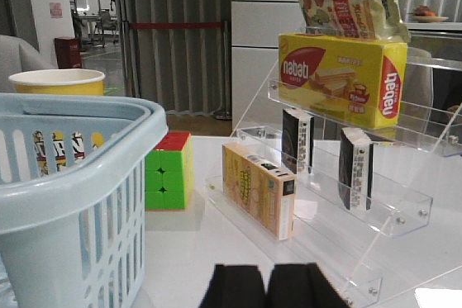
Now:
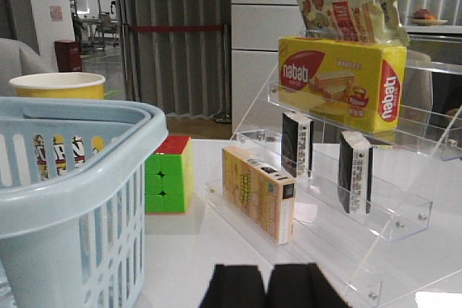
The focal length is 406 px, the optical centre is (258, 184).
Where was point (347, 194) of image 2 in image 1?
[348, 190]
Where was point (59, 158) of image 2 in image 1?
[58, 154]
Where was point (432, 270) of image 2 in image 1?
[432, 266]
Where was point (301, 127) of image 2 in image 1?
[301, 124]
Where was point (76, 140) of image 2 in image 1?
[76, 137]
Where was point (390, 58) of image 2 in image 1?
[391, 54]
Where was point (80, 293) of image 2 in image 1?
[80, 289]
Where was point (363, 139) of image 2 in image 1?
[363, 135]
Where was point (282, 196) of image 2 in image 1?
[282, 192]
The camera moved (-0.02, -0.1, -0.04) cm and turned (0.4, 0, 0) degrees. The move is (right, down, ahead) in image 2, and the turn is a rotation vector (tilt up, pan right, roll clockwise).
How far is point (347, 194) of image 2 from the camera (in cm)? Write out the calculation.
Same point in image 1: (348, 190)
Lens distortion: small
With the camera's turn undone = (348, 190) rotated by (-0.4, 0, 0) degrees = (348, 193)
Shift in x = 348 − 347 = 1 px, too small to triangulate
Estimated depth ≈ 42.0 cm
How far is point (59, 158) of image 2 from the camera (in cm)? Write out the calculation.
Same point in image 1: (58, 154)
Lens distortion: small
With the camera's turn undone = (58, 154) rotated by (-0.4, 0, 0) degrees = (58, 157)
Shift in x = 58 − 59 = -1 px, too small to triangulate
Estimated depth ≈ 41.0 cm
